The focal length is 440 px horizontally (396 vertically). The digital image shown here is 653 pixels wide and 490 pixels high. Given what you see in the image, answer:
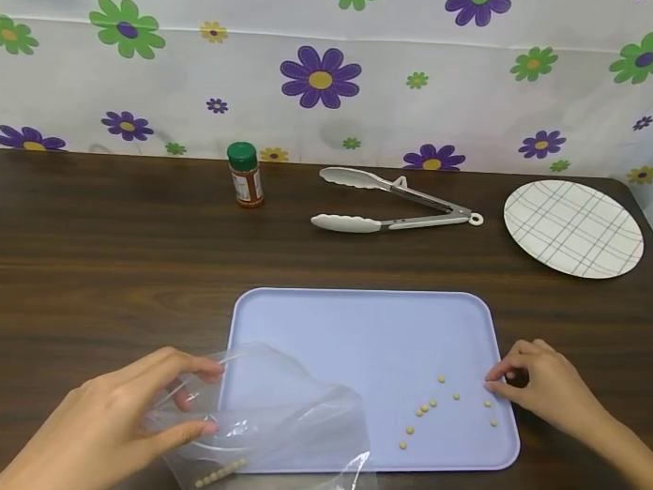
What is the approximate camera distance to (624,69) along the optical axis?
0.528m

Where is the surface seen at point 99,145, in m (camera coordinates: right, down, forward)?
(-0.329, -0.159, 0.669)

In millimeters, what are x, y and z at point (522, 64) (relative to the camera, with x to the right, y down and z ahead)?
(236, -241, 525)

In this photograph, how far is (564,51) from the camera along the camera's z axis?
1.676 feet

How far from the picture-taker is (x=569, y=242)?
603mm

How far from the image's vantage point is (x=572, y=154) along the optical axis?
657 mm

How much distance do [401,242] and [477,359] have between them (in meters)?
0.200

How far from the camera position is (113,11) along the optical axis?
48.6 cm

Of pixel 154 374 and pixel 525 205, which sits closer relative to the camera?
pixel 154 374

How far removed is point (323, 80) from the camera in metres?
0.549

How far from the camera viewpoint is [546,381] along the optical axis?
397 millimetres

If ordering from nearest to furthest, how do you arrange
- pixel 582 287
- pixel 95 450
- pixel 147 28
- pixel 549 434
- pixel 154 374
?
1. pixel 95 450
2. pixel 154 374
3. pixel 549 434
4. pixel 147 28
5. pixel 582 287

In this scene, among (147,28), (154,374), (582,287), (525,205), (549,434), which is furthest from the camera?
(525,205)

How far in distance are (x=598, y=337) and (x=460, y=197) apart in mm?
278

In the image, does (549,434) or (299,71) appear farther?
(299,71)

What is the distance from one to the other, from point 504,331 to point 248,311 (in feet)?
1.000

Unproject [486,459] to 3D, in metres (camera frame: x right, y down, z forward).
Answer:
(0.157, 0.235, 0.407)

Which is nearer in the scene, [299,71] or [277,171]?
[299,71]

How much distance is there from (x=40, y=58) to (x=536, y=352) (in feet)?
2.180

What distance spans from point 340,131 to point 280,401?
41.2 cm

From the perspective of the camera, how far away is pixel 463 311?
51.0 centimetres

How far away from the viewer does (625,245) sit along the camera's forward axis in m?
0.597

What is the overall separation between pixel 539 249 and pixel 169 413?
1.681ft
